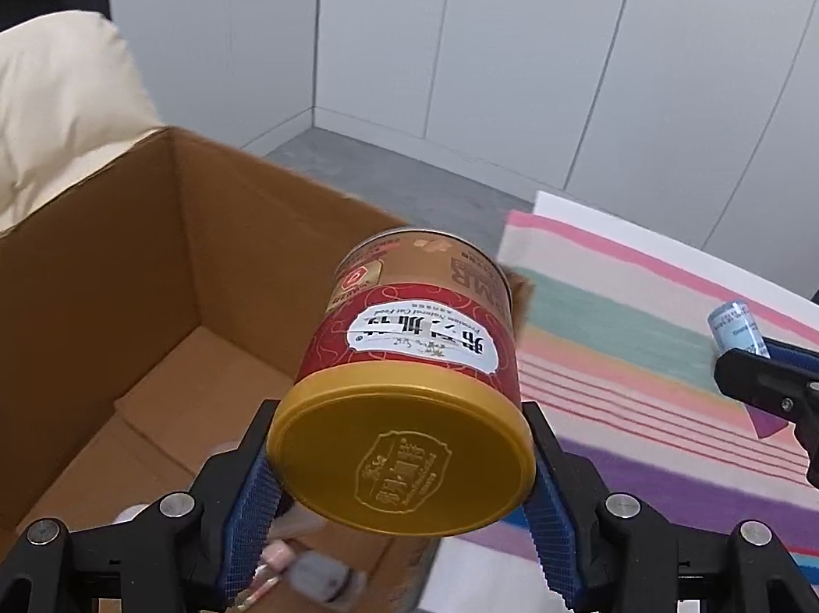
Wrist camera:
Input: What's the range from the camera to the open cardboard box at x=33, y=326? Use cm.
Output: around 25.3 cm
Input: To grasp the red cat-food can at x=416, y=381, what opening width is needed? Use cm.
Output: around 4.9 cm
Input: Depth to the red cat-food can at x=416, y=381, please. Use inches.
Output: around 3.2 in
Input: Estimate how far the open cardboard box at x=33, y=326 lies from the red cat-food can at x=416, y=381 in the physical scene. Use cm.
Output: around 29.9 cm
